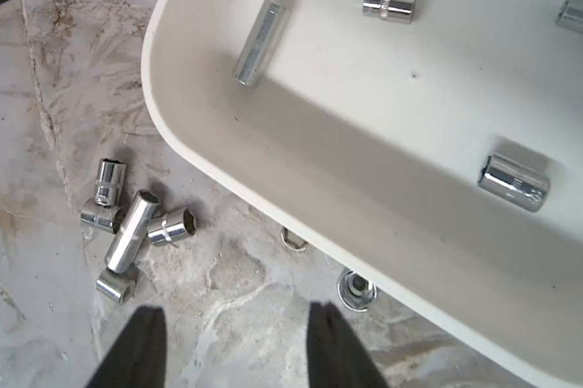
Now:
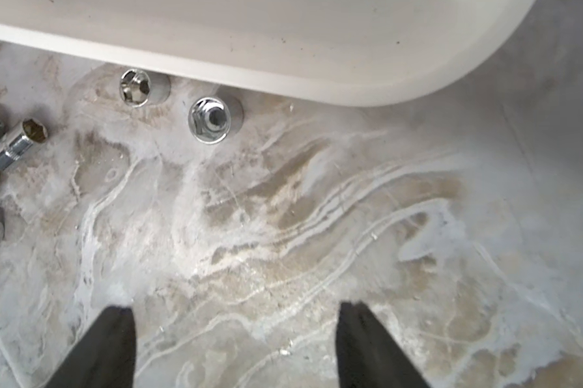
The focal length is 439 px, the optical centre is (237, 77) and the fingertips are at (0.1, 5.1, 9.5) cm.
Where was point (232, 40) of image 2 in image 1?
[397, 223]
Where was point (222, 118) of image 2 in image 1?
[362, 286]
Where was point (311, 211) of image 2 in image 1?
out of view
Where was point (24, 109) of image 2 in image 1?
[181, 196]
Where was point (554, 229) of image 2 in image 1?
out of view
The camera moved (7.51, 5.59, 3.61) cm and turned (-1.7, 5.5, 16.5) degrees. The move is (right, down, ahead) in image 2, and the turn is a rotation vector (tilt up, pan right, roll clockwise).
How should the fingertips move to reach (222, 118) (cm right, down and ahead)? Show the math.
In image 1: (362, 286)
Lens distortion: small
Without the rotation = (362, 286) rotated by (1.7, -5.5, -16.5) degrees = (367, 229)
Shift in x = 367 - 222 = 145 px
Pixels from centre = 367 - 237 = 130 px
Depth = (focal length * move right - pixels from centre * move ahead) / shift = (439 * 7.51 - 130 * 3.61) / 145 = (3296.89 - 469.3) / 145 = 2827.59 / 145 = 19.5 cm
Right of the camera = (x - centre x) * depth / focal length = (222 - 237) * 19.5 / 439 = -0.7 cm
Down from the camera = (y - centre y) * depth / focal length = (118 - 77) * 19.5 / 439 = 1.8 cm
From the fingertips = (right, down, depth) - fingertips = (-0.7, 1.8, 19.5) - (0.1, 5.1, 9.5) = (-0.8, -3.3, 10.0) cm
If I closed now, would that point be between the fingertips? no
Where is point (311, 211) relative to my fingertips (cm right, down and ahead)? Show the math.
In image 1: out of view, so can't triangulate
Depth by eye ≈ 19.5 cm
Right of the camera ≈ 3.3 cm
Down from the camera ≈ 5.5 cm
From the fingertips = (right, down, depth) - fingertips = (3.3, 5.5, 19.5) - (0.1, 5.1, 9.5) = (3.2, 0.4, 10.0) cm
If I closed now, would that point be between the fingertips? no
